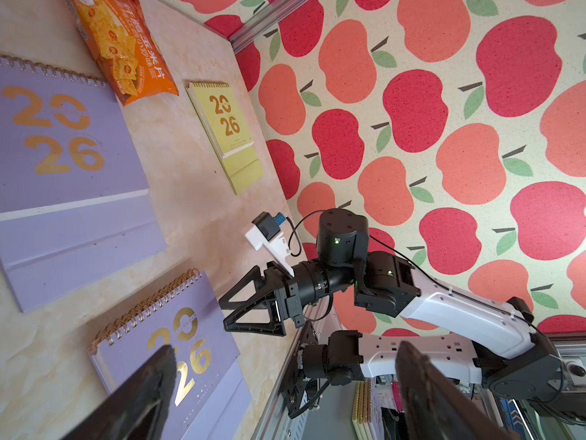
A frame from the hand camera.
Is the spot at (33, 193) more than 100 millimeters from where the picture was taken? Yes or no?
yes
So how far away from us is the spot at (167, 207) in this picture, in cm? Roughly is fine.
35 centimeters
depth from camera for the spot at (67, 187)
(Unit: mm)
244 millimeters
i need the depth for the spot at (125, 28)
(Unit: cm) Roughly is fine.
30 centimeters
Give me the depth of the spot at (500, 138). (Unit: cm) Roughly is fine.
59 centimeters
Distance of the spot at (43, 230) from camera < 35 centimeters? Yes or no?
yes
